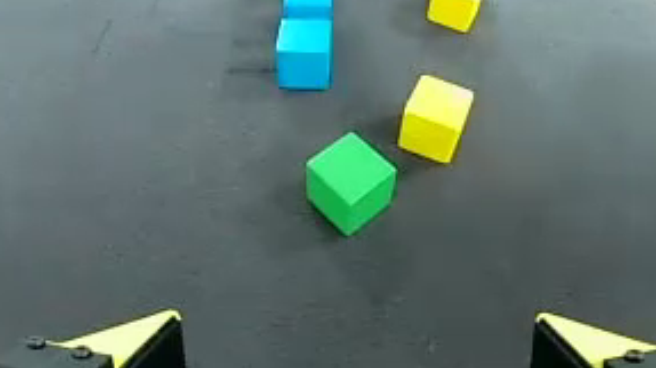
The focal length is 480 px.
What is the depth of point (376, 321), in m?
0.205
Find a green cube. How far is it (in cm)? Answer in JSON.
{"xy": [350, 179], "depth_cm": 21.7}
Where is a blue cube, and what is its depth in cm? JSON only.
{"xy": [305, 42], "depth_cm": 27.2}
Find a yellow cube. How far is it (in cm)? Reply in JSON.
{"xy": [437, 110], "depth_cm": 24.6}
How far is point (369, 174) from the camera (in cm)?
21.8
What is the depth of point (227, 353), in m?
0.191
